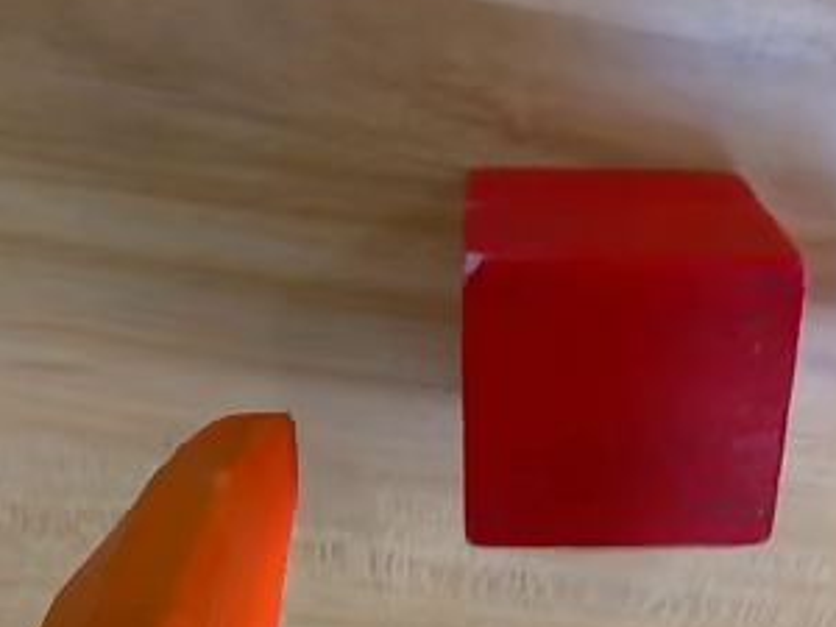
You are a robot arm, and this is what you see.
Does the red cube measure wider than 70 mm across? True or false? false
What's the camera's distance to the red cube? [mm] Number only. 125
